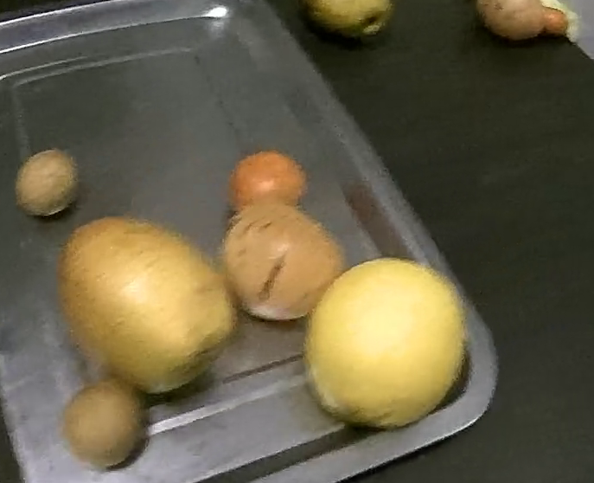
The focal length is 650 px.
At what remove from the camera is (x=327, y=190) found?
0.310 metres

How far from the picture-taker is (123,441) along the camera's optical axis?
198mm

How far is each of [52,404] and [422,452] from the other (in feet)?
0.466

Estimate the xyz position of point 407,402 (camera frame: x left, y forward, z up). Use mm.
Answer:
(-37, 210, -54)

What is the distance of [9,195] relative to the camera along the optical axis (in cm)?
27.5

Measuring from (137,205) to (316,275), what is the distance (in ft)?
0.325

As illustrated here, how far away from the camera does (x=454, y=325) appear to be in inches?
8.57

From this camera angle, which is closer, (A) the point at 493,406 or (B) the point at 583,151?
(A) the point at 493,406

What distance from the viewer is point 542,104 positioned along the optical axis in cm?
41.2

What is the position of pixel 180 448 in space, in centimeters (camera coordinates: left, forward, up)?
(4.2, 21.8, -7.3)

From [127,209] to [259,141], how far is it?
0.080m

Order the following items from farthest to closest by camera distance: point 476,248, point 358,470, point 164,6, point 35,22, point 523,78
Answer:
1. point 523,78
2. point 164,6
3. point 35,22
4. point 476,248
5. point 358,470

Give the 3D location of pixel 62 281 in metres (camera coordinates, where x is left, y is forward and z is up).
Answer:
(0.079, 0.207, -0.011)

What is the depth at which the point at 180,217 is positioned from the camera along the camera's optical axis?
0.285 metres

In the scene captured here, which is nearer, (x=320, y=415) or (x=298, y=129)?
(x=320, y=415)

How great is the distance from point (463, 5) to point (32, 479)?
1.471 ft

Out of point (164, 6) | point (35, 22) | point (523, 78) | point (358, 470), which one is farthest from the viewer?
point (523, 78)

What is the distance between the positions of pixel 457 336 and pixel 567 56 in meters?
0.351

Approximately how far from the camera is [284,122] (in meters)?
0.337

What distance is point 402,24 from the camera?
43.5cm

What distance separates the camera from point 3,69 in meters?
0.329

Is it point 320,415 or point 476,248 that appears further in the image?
point 476,248

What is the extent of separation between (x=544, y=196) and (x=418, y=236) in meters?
0.110
